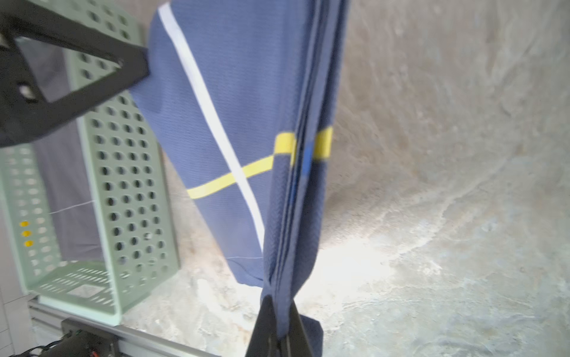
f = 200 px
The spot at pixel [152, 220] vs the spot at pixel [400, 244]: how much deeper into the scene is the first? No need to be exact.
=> 8cm.
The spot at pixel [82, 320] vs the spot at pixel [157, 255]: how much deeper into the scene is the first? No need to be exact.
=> 17cm.
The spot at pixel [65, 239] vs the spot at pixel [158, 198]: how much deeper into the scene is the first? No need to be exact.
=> 7cm.
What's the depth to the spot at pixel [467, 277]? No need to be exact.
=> 15cm.
